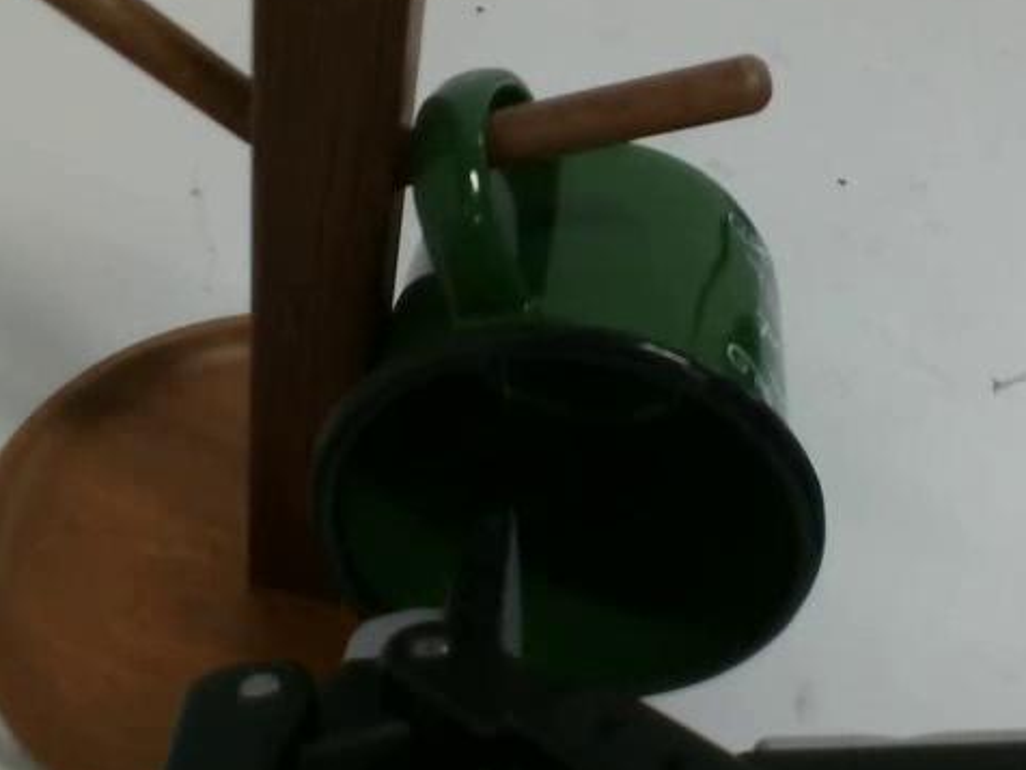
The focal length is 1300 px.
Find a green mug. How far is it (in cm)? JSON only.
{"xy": [656, 495], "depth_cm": 25.3}
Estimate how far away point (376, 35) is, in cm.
18.6
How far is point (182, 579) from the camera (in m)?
0.29
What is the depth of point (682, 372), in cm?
19.8
